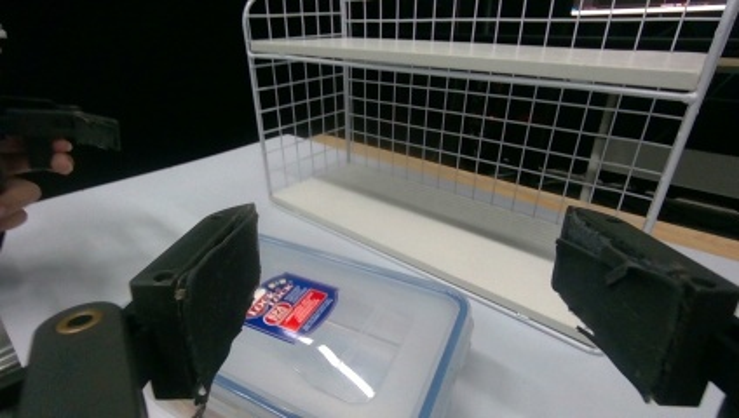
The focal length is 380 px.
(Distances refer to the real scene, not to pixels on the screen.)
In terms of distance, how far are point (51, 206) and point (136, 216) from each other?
0.134 m

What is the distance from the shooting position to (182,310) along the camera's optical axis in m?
0.063

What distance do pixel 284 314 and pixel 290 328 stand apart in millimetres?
12

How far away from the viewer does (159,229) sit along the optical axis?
446 millimetres

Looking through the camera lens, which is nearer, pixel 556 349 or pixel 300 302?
pixel 300 302

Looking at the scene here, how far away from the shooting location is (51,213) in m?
0.482

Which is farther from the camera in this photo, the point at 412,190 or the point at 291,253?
the point at 412,190

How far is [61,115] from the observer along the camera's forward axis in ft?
0.977

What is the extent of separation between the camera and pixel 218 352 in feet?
0.247

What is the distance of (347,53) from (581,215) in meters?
0.295

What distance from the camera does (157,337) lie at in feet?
0.209

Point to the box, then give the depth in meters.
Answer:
(349,340), 0.206 meters

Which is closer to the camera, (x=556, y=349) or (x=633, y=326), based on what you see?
(x=633, y=326)

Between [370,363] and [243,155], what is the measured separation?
0.561 meters

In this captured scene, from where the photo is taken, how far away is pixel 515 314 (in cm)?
31.2

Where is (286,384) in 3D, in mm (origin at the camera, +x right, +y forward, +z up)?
(-39, 182, -85)

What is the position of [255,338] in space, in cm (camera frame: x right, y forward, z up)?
(-6.2, 20.7, -7.1)

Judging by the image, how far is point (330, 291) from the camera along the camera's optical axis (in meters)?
0.238
